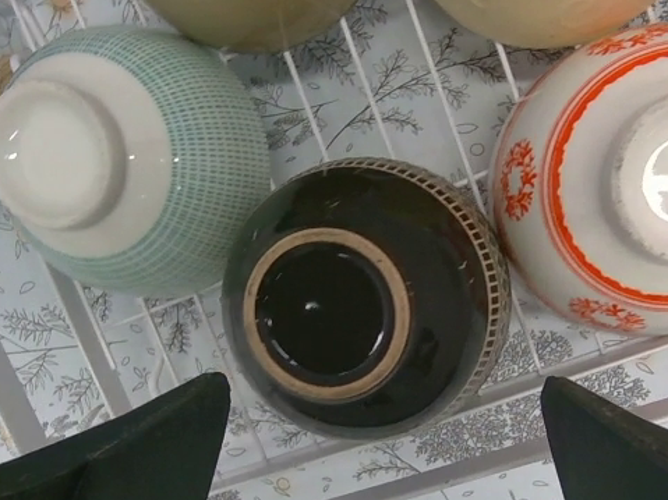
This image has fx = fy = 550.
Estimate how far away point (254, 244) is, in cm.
18.0
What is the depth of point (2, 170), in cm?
18.1
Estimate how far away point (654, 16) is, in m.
0.233
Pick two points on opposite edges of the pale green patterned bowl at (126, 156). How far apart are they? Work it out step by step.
True span: about 10.0 cm
Edges: (62, 271), (189, 44)
Span in pixels = sqrt((189 - 62)^2 + (271 - 44)^2) = 260 px
